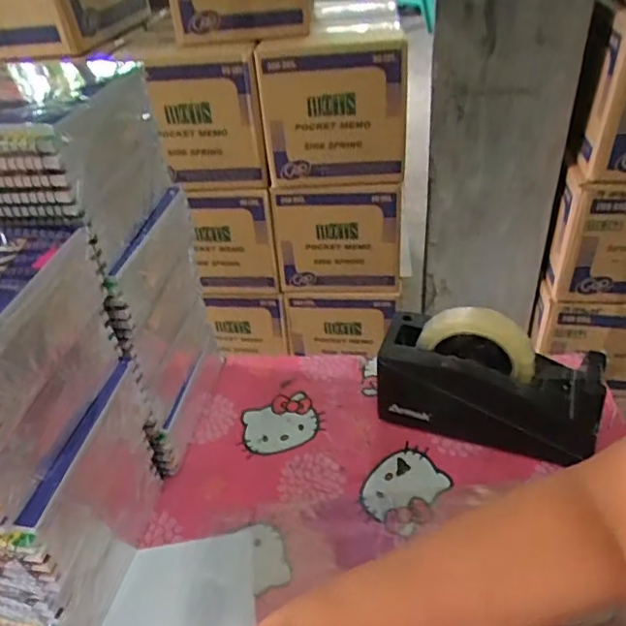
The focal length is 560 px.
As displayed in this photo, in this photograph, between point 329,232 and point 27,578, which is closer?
point 27,578

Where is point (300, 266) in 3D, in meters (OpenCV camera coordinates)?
(-0.030, -0.118, 1.414)

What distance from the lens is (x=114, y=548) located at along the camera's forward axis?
1.578ft

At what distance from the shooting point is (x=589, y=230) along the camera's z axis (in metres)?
1.195

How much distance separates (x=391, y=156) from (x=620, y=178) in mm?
461

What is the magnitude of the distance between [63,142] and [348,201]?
0.973 meters

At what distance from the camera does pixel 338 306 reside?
1467 millimetres

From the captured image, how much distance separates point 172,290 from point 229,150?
2.603 feet

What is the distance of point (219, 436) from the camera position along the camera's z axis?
58.8cm

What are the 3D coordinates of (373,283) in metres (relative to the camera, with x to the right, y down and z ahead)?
(0.153, -0.074, 1.416)

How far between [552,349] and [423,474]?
1.005 metres

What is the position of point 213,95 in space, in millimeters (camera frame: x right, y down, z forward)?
(-209, -458, 1185)

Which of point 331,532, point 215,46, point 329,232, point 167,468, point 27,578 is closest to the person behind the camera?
point 27,578

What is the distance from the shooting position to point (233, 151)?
125.5cm

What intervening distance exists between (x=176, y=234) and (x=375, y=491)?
0.301 metres

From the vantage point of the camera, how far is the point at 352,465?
0.545m

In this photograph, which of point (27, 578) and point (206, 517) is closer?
point (27, 578)

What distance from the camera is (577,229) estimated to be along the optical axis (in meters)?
1.199

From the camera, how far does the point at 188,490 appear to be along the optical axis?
542 millimetres

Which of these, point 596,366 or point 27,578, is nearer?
point 27,578

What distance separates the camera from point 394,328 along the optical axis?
55.4 cm

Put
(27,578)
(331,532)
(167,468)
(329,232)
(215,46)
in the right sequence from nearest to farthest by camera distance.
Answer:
(27,578) < (331,532) < (167,468) < (215,46) < (329,232)

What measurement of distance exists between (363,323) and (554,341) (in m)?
0.474
